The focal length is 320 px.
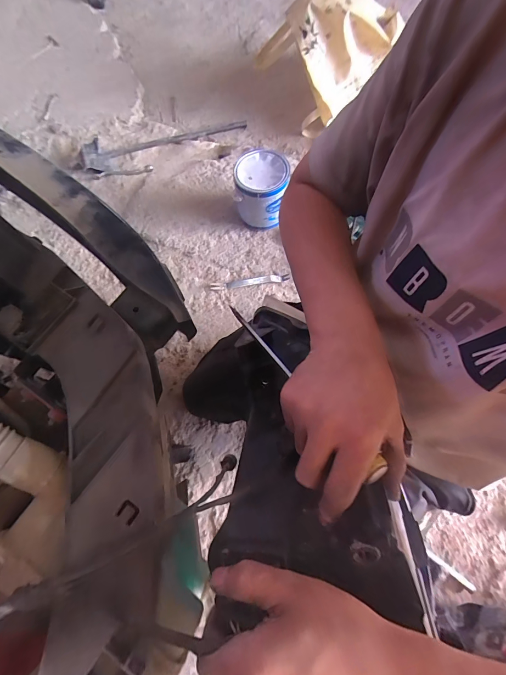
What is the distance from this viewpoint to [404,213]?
0.275 m

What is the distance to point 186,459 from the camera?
78.8cm

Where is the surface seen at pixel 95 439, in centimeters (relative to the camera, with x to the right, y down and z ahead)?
(-13.9, 9.0, 28.3)

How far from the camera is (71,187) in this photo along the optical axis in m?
0.487

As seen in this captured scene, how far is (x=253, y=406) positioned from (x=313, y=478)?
6.82 inches

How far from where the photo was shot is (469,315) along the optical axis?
25.2cm

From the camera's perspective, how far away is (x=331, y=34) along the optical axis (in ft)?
3.348

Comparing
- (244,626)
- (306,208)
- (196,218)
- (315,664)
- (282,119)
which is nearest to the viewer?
(315,664)

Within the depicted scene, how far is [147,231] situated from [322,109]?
752mm

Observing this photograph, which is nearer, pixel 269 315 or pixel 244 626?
pixel 244 626

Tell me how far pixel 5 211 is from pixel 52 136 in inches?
12.33

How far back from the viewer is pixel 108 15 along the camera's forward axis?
1204mm

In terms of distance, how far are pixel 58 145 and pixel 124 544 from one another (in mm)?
1310

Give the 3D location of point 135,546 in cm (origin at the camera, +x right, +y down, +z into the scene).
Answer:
(-9.1, 16.2, 25.0)

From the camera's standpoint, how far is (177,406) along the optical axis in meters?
0.841

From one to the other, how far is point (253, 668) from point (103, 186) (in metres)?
1.208

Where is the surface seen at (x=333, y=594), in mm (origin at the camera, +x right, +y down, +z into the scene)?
(53, 169, 211)

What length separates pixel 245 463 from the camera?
0.319 meters

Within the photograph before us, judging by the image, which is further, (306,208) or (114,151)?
(114,151)

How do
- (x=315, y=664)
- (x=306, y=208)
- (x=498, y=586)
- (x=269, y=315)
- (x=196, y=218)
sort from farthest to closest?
1. (x=196, y=218)
2. (x=498, y=586)
3. (x=269, y=315)
4. (x=306, y=208)
5. (x=315, y=664)

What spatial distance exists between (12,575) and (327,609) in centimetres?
27.1

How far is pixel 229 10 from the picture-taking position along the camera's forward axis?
4.033 feet

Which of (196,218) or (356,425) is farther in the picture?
(196,218)
